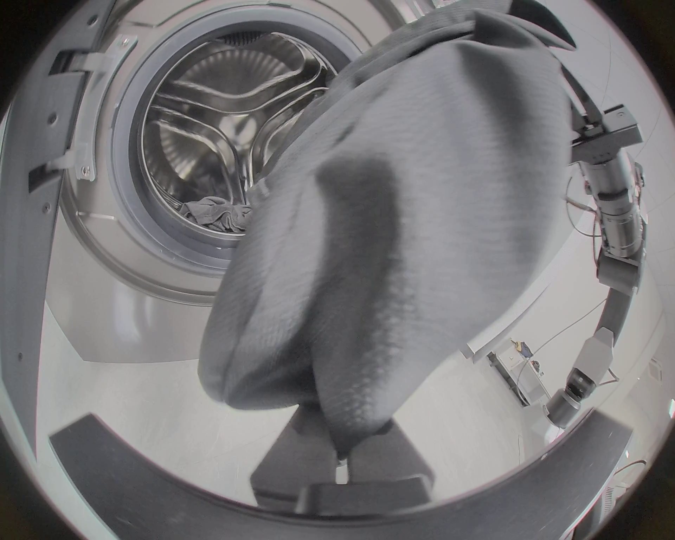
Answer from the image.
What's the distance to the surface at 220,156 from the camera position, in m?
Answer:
~0.342 m
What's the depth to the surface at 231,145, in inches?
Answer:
~13.0 in
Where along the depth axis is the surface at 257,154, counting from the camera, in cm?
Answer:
~37.9 cm
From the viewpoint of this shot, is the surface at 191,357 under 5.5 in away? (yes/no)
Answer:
no
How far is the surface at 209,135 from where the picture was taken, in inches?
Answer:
~11.4 in
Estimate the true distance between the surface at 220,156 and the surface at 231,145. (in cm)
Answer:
~4.0 cm
